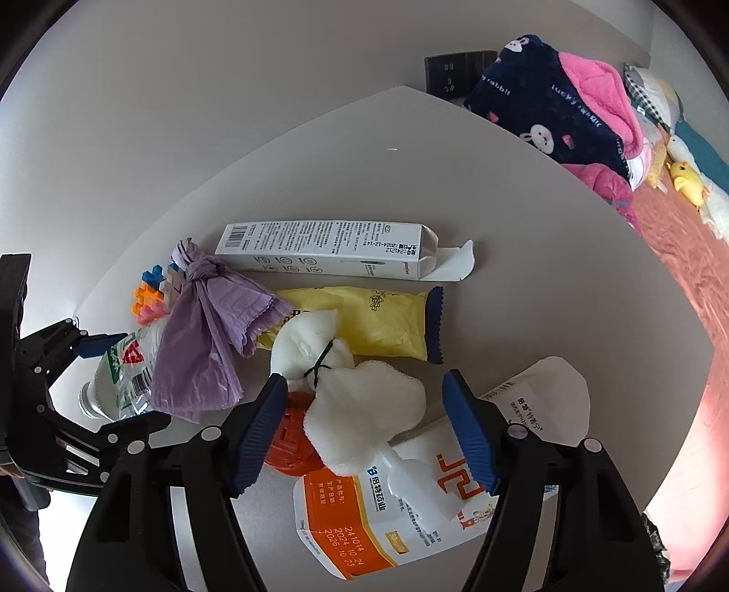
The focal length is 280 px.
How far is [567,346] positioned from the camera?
0.13m

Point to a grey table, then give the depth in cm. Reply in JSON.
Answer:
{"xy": [524, 237], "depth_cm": 16.7}

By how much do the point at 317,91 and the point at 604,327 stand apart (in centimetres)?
35.9

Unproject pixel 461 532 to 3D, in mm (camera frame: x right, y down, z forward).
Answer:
(41, 95, 84)

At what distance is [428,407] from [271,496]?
10.2 cm

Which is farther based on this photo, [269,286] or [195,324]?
[269,286]

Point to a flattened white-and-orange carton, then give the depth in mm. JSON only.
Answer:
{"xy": [401, 515], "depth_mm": 85}

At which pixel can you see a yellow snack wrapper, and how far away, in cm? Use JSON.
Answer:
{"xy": [365, 324], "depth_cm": 13.6}

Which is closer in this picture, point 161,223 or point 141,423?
point 141,423

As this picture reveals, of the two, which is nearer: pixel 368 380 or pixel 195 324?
pixel 368 380

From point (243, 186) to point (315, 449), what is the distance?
0.25m

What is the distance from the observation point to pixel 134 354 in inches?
5.59

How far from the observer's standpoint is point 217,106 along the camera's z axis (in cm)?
20.4

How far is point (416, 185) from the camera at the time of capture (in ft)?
0.66

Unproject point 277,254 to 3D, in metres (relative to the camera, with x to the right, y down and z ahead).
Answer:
(-0.053, -0.032, 0.162)

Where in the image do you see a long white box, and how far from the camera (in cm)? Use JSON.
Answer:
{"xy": [328, 248], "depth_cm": 15.5}

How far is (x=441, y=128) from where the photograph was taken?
23.3cm

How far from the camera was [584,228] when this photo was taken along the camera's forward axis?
0.16m

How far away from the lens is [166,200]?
0.24 m

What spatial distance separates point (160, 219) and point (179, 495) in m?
0.29

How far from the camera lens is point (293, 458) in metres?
0.11

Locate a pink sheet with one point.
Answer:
[700,284]

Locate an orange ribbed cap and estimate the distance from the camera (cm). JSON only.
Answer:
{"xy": [287, 442], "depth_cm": 10.9}
